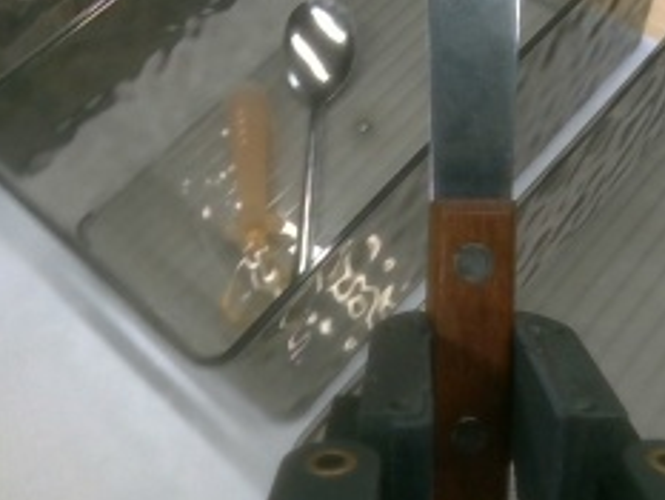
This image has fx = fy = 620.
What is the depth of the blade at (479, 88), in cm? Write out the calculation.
Real span ≈ 1.1 cm
Edge pixels: (432, 88), (515, 88)
Span in the image = 515 - 432 = 83 px
Depth = focal length * real span / span in the image = 620 * 1.1 / 83 = 8.2 cm
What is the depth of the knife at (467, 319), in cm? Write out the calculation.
Real span ≈ 1.1 cm
Edge pixels: (433, 319), (513, 320)
Span in the image = sqrt((513 - 433)^2 + (320 - 319)^2) = 80 px
Depth = focal length * real span / span in the image = 620 * 1.1 / 80 = 8.5 cm
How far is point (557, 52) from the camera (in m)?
0.23
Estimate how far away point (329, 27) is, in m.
0.29
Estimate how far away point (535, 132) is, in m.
0.26
